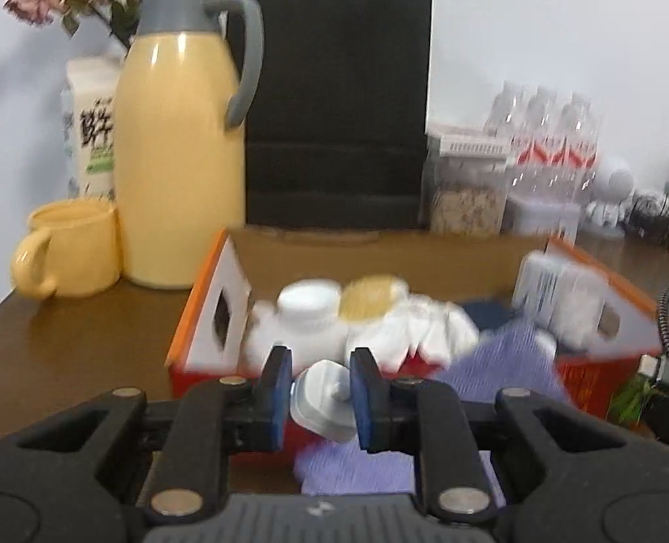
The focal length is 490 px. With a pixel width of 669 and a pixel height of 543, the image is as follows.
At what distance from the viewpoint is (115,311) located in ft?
1.389

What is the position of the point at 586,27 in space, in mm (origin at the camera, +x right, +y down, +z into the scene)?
(421, -395, 659)

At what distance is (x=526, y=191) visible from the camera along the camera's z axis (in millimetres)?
695

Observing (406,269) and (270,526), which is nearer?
(270,526)

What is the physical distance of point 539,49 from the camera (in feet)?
2.193

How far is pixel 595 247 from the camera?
0.675m

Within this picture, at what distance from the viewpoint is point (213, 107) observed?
0.430 m

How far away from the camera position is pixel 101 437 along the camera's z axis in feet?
0.247

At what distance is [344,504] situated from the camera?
62 millimetres

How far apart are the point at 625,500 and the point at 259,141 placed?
577 millimetres

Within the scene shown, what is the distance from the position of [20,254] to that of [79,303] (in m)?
0.079

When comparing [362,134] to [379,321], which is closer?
[379,321]

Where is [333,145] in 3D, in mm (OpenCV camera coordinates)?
(-1, -154, 591)

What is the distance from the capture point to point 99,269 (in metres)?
0.449

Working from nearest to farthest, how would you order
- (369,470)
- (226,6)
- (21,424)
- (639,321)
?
(369,470)
(21,424)
(639,321)
(226,6)

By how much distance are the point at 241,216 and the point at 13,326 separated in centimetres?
25.9

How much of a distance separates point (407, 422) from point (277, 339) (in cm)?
23.2
